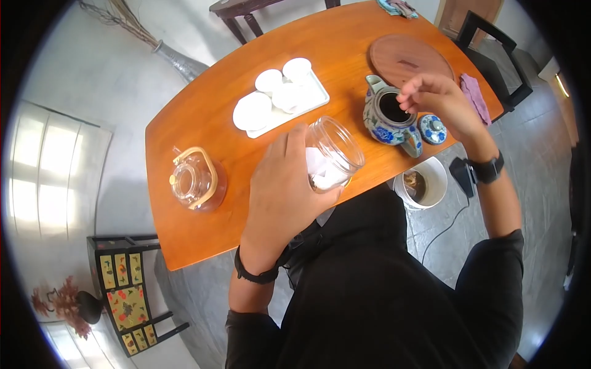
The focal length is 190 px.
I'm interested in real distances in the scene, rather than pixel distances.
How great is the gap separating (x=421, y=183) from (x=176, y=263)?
124.2cm

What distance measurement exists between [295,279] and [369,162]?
43.3cm

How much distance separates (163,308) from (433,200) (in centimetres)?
255.2

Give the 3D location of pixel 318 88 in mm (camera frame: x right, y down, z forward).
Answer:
(48, -227, 382)

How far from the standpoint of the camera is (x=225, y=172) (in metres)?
0.423

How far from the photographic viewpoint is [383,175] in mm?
357

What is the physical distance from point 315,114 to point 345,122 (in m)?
0.070

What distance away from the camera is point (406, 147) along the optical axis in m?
0.326

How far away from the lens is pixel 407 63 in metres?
0.340

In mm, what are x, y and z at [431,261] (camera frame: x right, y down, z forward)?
(838, 450, 896)

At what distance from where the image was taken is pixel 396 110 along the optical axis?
289 mm

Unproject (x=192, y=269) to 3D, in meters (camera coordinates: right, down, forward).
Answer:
(-0.874, 0.673, 1.296)

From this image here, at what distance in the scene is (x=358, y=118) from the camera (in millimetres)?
376

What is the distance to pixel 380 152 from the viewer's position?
359 mm

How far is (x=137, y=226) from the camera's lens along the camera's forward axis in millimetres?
1082

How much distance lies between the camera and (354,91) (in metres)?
0.385
